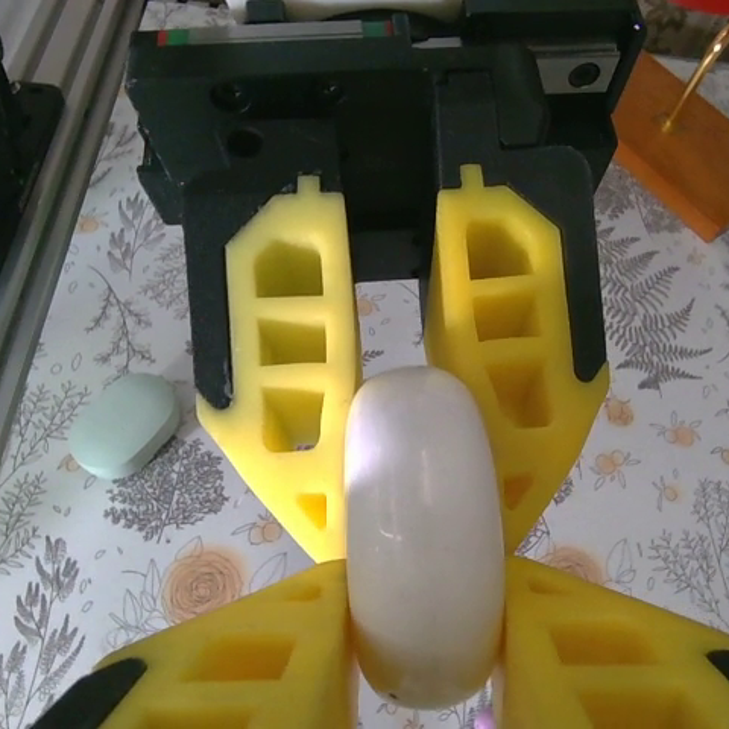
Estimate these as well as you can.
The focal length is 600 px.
**Question:** In the real world, how wide is the mint case @ column 126, row 426?
**Answer:** Approx. 4.3 cm.

**Question:** Quick question, how long is the mint case @ column 126, row 426?
**Answer:** Approx. 6.1 cm.

**Question:** Say which is more distant from the camera: the white pebble-shaped charging case @ column 424, row 532 or the mint case @ column 126, row 426.
**Answer:** The mint case.

